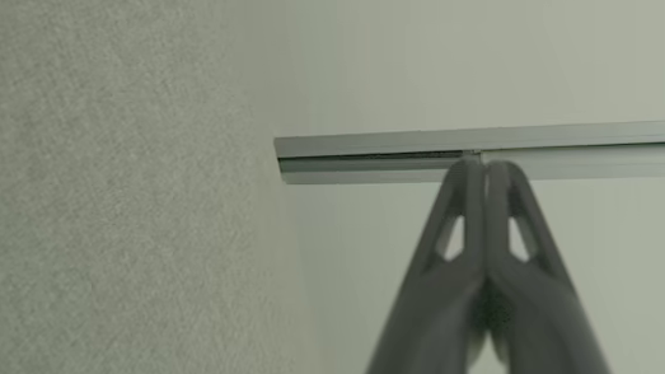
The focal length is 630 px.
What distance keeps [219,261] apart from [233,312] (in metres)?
0.03

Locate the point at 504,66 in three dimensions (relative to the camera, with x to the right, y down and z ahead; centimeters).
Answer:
(19.0, -13.6, 67.9)

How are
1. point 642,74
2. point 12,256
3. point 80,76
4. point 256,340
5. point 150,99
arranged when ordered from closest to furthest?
point 12,256
point 80,76
point 150,99
point 256,340
point 642,74

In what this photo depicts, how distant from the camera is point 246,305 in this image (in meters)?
0.39

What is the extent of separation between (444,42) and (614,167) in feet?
0.83

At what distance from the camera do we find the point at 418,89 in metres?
0.72

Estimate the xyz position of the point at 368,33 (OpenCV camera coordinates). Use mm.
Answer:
(38, -170, 695)

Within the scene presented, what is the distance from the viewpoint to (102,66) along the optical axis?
0.27 metres

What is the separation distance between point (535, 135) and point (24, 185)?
58.2 centimetres

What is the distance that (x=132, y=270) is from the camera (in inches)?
11.08

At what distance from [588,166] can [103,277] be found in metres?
0.59

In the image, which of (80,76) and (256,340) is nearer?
(80,76)

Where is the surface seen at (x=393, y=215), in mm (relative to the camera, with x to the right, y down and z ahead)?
(78, 36, 815)

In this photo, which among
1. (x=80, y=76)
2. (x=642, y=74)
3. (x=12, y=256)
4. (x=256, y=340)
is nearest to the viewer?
(x=12, y=256)

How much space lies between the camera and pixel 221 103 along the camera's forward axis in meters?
0.37

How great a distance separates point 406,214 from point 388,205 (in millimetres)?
25

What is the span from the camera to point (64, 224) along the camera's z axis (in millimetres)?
245

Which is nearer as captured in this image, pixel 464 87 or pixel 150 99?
pixel 150 99

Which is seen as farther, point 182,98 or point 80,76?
point 182,98

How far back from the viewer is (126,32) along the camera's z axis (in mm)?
284

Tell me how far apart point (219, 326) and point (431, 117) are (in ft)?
1.46

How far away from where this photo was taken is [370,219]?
82.7cm

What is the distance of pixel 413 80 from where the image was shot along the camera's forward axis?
713 millimetres
